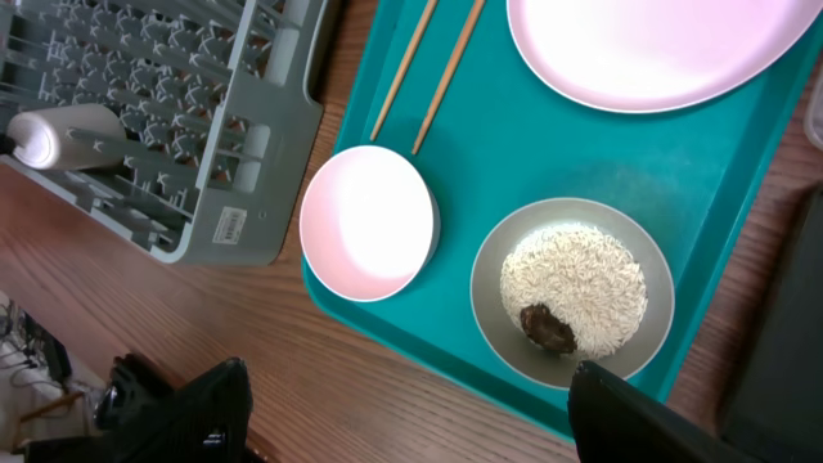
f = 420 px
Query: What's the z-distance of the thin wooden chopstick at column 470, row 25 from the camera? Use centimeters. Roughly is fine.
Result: 33 cm
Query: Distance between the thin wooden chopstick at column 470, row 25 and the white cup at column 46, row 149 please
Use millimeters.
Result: 436 mm
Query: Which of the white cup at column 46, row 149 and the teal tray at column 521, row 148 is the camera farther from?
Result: the white cup
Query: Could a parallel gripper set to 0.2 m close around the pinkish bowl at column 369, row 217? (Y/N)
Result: Y
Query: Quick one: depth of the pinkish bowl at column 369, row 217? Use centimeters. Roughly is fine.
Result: 36 cm
